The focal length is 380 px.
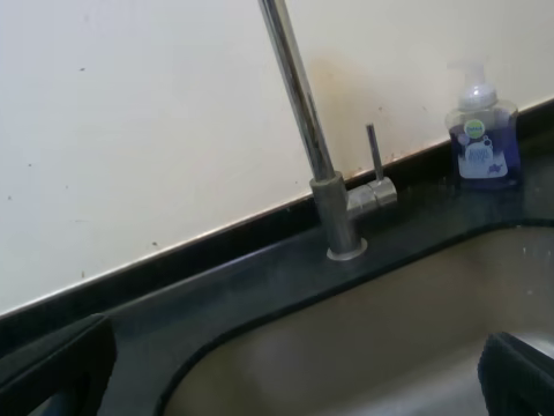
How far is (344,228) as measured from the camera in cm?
42.7

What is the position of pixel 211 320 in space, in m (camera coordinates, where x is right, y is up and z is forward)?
(-0.072, -0.126, 0.425)

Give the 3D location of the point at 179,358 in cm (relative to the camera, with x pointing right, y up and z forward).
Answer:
(-9.8, -15.3, 38.6)

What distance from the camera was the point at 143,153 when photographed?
47.4 cm

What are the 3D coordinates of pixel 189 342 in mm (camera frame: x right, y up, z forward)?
(-91, -142, 403)

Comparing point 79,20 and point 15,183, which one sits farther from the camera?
point 15,183

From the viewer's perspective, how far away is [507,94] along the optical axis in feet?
1.75

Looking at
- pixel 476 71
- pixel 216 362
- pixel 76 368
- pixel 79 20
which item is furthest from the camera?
pixel 476 71

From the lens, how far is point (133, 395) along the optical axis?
360 mm

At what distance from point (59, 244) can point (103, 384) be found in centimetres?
45.9

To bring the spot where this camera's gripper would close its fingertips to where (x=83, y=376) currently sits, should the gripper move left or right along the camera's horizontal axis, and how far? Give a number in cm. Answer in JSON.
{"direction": "left", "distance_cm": 4.9}

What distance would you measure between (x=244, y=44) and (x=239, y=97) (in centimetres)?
6.1

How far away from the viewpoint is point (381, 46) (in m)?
0.48

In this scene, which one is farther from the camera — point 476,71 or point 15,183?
point 476,71

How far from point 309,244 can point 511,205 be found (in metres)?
0.25

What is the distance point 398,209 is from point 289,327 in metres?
0.22

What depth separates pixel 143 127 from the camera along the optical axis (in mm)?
465

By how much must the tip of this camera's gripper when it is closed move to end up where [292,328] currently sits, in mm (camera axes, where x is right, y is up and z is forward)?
(12, -95, 311)

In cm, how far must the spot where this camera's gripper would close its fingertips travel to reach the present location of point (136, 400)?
32.4

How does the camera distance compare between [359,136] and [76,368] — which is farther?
[359,136]

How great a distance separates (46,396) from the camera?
0.241 feet

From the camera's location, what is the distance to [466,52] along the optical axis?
50.4 cm

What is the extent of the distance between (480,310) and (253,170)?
1.093 feet

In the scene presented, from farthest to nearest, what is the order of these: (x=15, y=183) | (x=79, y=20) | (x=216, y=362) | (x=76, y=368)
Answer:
(x=15, y=183)
(x=79, y=20)
(x=216, y=362)
(x=76, y=368)

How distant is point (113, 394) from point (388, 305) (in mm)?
297

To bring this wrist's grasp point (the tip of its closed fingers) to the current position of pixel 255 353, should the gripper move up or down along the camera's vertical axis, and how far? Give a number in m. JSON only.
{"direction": "down", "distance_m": 0.122}

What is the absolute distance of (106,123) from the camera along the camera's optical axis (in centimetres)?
45.8
